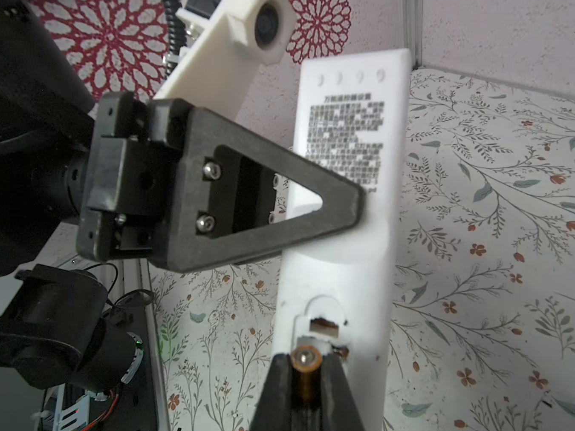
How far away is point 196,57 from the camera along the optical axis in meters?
0.143

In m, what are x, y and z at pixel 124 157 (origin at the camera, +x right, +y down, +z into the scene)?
(-0.061, -0.021, 0.113)

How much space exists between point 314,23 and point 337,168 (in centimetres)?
59.0

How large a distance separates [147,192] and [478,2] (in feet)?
2.280

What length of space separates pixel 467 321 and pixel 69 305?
388 millimetres

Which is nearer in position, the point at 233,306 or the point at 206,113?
the point at 206,113

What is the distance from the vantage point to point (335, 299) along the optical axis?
4.43 inches

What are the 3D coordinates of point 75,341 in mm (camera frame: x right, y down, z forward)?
(-195, 109, 283)

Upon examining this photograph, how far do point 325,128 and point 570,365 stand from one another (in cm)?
29.1

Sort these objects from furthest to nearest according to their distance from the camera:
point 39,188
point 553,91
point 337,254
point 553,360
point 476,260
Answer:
point 553,91 > point 476,260 > point 553,360 > point 39,188 > point 337,254

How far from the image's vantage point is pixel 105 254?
11.7cm

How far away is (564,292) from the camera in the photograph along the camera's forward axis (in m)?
0.262

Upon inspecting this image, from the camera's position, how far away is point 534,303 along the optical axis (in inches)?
10.47

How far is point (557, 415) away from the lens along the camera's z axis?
21.3cm

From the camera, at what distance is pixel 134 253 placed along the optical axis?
0.429 ft

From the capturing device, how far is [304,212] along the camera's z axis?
0.121 m

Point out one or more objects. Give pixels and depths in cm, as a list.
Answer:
- batteries (305, 384): 8.6 cm

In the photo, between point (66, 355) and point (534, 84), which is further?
point (534, 84)
